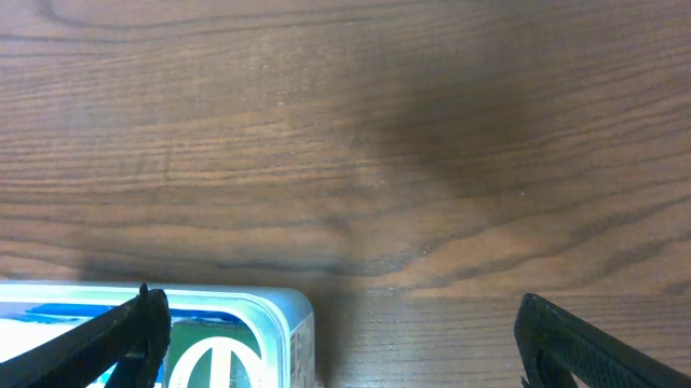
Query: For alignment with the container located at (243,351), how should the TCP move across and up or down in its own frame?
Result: Left by 4.9 centimetres and down by 7.1 centimetres.
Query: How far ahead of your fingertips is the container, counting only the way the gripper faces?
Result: Around 5.1 centimetres.
